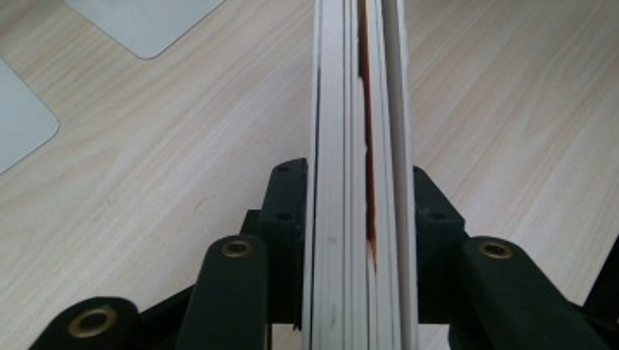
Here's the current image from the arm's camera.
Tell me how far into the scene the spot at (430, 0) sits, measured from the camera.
26.1 cm.
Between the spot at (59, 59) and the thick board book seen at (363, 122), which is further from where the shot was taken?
The spot at (59, 59).
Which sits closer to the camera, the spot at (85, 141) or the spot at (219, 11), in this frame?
The spot at (85, 141).
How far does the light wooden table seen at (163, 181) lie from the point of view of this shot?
20.5 cm.
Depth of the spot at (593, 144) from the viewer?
22.0 cm.
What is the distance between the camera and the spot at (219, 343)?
5.2 cm.
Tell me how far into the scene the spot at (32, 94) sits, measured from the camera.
22.4 cm.
